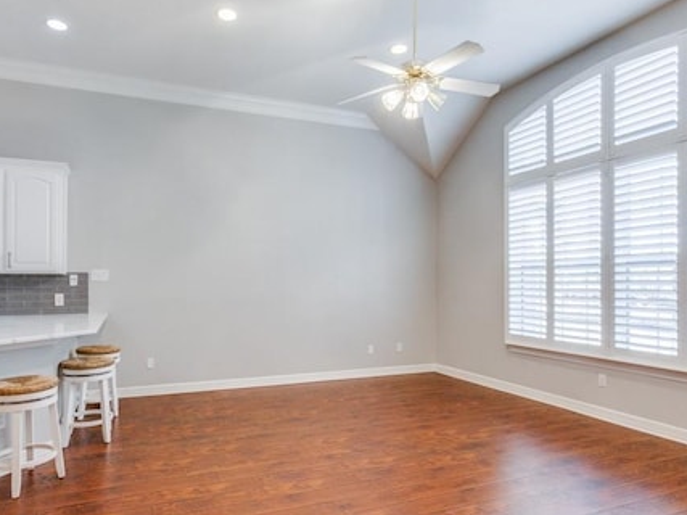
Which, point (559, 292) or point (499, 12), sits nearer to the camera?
point (499, 12)

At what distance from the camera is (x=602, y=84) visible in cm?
451

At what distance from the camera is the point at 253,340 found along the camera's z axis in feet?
18.0

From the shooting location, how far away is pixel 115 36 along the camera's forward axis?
409cm

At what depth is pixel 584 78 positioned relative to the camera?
466cm

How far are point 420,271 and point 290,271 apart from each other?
1.90 meters

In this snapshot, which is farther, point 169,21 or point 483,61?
point 483,61

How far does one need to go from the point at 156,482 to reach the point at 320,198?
155 inches

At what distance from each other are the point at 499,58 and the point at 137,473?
483 centimetres

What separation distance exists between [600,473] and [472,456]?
32.2 inches

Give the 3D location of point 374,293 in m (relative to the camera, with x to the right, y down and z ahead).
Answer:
(0.39, 0.50, 6.22)

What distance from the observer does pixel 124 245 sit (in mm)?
4963

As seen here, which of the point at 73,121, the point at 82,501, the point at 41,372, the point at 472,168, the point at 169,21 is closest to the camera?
the point at 82,501

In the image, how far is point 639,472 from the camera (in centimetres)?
318

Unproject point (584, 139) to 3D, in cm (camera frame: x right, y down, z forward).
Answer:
(230, -112, 467)

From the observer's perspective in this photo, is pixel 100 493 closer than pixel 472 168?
Yes

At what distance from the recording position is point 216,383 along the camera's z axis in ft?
17.3

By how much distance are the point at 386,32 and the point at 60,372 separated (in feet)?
12.9

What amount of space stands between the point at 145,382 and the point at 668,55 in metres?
5.75

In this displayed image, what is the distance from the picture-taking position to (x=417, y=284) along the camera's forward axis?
6.49m

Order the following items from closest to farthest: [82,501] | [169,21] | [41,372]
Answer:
[82,501]
[41,372]
[169,21]

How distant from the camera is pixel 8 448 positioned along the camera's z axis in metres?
2.98

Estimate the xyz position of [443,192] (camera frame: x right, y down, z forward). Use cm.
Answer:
(136, -88, 657)
